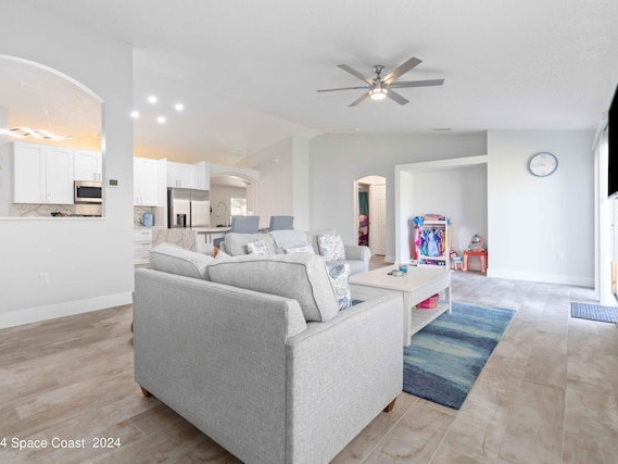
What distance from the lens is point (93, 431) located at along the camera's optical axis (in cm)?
164

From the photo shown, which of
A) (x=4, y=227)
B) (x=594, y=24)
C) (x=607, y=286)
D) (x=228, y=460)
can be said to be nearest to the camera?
(x=228, y=460)

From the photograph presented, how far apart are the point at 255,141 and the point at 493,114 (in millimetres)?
5517

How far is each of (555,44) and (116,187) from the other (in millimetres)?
4594

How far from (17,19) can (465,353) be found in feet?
16.3

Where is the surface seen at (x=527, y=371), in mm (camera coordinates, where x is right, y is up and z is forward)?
(1509, -960, 2242)

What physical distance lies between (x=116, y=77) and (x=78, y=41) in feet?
1.47

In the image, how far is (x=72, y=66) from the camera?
3.51m

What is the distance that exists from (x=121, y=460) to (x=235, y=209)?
32.2ft

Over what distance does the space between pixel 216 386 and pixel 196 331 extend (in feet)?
0.82

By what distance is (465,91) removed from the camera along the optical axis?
13.2 feet

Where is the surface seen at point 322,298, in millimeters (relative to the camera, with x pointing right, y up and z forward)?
(54, -269, 1336)

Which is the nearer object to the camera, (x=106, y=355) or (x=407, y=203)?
(x=106, y=355)

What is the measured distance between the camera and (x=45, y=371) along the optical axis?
7.48 ft

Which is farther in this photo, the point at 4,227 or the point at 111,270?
the point at 111,270

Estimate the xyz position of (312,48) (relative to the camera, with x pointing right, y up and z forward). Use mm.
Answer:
(36, 1906, 3412)

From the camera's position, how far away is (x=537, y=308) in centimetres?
377

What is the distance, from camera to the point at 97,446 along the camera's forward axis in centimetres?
154

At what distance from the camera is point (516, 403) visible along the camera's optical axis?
186 centimetres

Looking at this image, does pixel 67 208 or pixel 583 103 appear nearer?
pixel 583 103

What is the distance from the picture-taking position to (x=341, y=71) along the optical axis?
12.9 ft

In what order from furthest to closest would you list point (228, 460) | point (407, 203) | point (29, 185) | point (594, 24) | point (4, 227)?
point (407, 203), point (29, 185), point (4, 227), point (594, 24), point (228, 460)

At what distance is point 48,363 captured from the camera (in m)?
2.40
